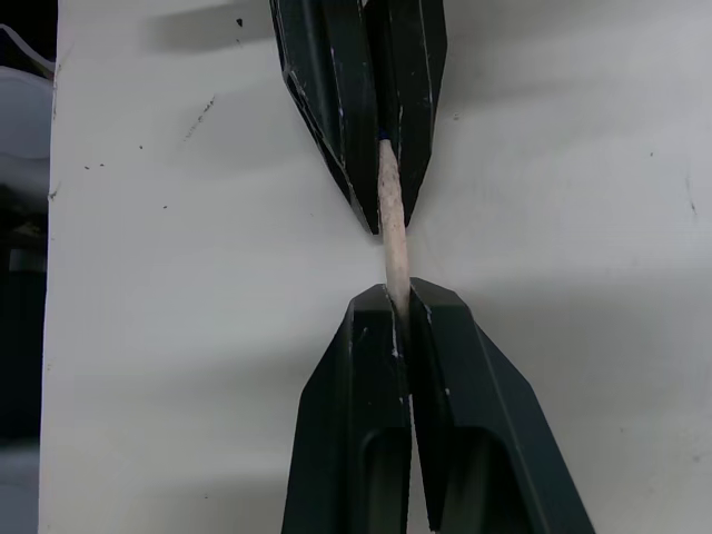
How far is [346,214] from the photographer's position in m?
0.11

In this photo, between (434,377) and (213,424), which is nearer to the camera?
(434,377)

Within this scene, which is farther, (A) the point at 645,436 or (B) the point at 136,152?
(B) the point at 136,152

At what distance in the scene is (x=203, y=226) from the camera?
0.371 ft

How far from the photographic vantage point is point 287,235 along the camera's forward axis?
0.11m

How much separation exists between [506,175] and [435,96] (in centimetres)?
3.1

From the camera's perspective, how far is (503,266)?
10.5cm

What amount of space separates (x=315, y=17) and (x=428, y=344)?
6.5 cm

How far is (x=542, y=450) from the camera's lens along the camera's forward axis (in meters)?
0.06

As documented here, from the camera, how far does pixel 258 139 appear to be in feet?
0.39

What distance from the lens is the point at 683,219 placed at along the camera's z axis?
0.348 ft

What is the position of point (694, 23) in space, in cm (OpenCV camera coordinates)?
(9.5, -6.7, 12.0)

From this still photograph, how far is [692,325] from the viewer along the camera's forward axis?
0.10 meters

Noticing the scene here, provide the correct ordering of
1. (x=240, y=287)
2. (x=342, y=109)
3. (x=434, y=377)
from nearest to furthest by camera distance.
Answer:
(x=434, y=377) → (x=342, y=109) → (x=240, y=287)

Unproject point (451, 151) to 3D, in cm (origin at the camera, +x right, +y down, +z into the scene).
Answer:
(2.5, -2.9, 11.3)

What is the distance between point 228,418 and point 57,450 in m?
0.04

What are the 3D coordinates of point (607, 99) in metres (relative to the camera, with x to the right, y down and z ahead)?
(0.068, -0.044, 0.116)

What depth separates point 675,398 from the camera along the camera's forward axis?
9.5 centimetres

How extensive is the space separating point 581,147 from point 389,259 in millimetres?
61

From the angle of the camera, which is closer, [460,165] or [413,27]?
[413,27]

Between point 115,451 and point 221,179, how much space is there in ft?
0.23

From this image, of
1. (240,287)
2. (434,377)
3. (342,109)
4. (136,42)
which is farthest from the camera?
(136,42)

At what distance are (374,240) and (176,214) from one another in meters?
0.05
